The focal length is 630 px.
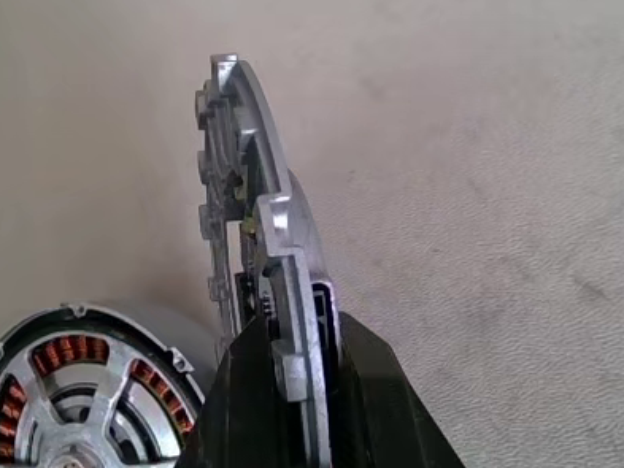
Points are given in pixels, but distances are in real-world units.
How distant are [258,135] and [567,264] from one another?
0.297 ft

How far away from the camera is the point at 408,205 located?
172 mm

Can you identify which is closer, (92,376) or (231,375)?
(231,375)

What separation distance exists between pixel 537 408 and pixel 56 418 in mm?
111

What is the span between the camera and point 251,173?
9.9 cm

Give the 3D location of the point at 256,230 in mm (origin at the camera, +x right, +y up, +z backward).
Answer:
(-8, 0, -88)

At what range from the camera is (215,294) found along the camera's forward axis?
4.82 inches

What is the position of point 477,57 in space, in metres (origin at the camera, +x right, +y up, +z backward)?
(0.044, 0.048, -0.176)

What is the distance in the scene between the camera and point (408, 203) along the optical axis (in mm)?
173

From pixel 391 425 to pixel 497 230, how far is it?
0.098m

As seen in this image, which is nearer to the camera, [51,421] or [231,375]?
[231,375]

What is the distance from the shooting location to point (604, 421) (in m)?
0.140

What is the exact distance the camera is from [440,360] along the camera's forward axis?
0.157 metres

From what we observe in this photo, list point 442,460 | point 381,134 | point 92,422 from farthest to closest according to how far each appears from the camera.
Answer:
point 381,134, point 92,422, point 442,460

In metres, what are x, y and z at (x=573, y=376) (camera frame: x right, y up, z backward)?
(0.057, -0.032, -0.145)

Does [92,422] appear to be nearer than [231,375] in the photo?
No

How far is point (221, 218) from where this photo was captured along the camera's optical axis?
4.65 inches

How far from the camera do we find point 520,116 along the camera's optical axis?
0.166 metres

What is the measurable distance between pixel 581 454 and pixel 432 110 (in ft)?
0.304

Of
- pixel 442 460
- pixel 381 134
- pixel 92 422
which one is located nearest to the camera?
pixel 442 460

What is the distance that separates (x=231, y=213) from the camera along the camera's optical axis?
114 millimetres

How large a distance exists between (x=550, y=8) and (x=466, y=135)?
39 millimetres
